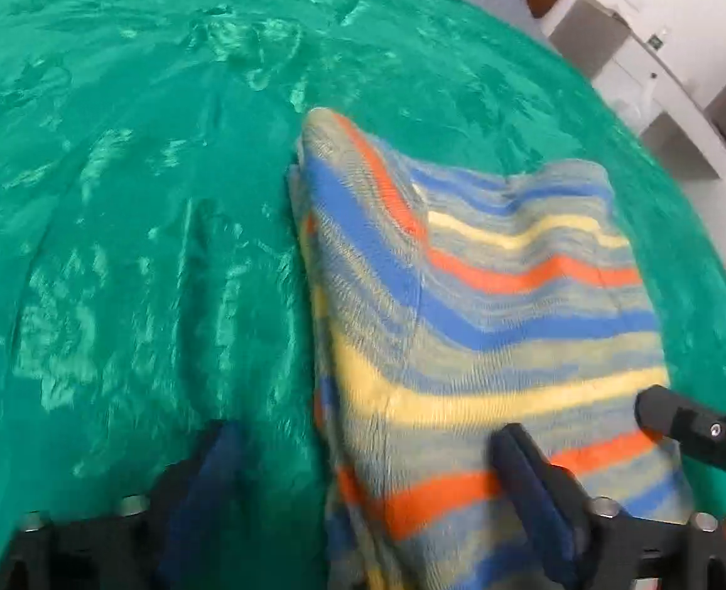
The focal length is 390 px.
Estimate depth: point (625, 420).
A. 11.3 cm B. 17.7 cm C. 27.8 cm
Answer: A
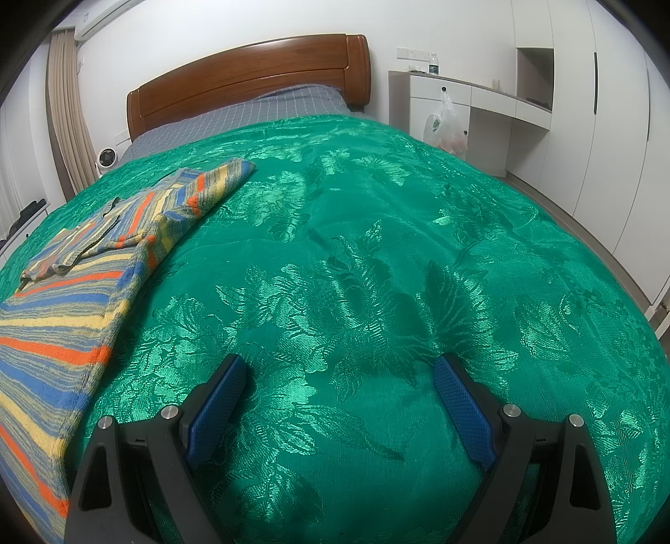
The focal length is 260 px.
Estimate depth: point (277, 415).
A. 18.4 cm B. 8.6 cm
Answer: B
